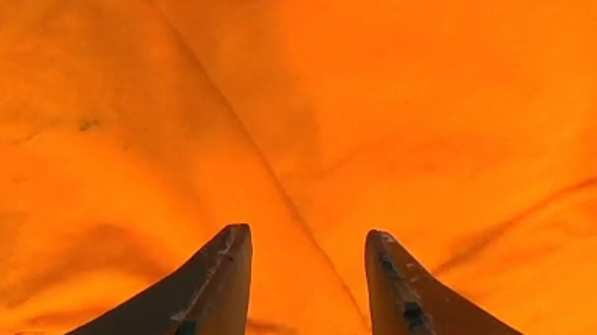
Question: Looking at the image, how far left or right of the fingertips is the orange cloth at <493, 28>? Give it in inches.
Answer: 2.1 in to the right

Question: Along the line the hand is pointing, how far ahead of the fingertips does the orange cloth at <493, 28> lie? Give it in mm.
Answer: Approximately 63 mm

